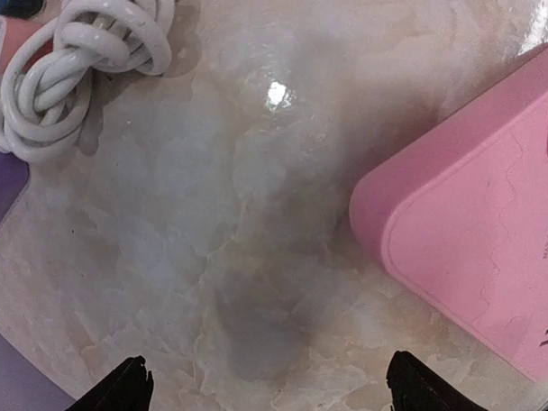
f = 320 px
| the purple power strip near 1,175 sideways distance from gripper | left 145 mm |
| the small pink adapter near 452,215 side relative to gripper (left/right) | right |
| approach-axis distance from the gripper tips to the purple power strip near 1,175 | 68 mm |
